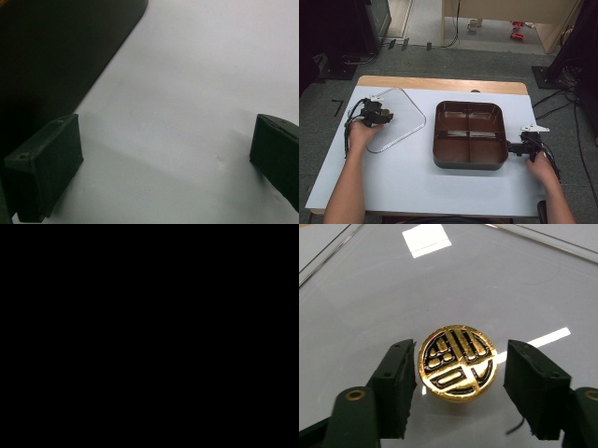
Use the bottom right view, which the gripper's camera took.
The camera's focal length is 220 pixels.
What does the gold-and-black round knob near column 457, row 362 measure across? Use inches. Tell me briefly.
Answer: 1.2 in, roughly.
